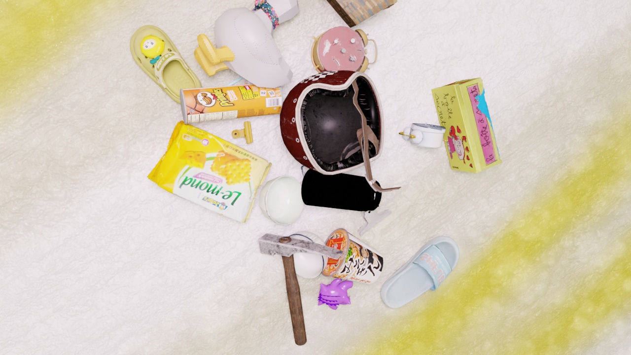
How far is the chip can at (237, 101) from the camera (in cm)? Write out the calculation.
Edges: (181, 107), (282, 99)
Physical size across the view ≈ 22.6 cm
Size in the image = √((282 - 181)² + (107 - 99)²) = 101 px
Focal length ≈ 450 px
Distance from the camera = focal length × physical size / size in the image = 450 × 22.6 / 101 = 100.7 cm
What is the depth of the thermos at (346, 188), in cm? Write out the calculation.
Edges: (301, 186), (381, 196)
Physical size across the view ≈ 19.3 cm
Size in the image = √((381 - 301)² + (196 - 186)²) = 81 px
Distance from the camera = focal length × physical size / size in the image = 450 × 19.3 / 81 = 107.2 cm
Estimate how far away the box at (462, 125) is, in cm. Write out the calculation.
Edges: (455, 82), (477, 172)
Physical size across the view ≈ 23.1 cm
Size in the image = √((477 - 455)² + (172 - 82)²) = 93 px
Distance from the camera = focal length × physical size / size in the image = 450 × 23.1 / 93 = 111.8 cm
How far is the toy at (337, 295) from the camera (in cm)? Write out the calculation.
Edges: (318, 299), (350, 299)
Physical size across the view ≈ 8.1 cm
Size in the image = 350 - 318 = 32 px
Distance from the camera = focal length × physical size / size in the image = 450 × 8.1 / 32 = 113.9 cm
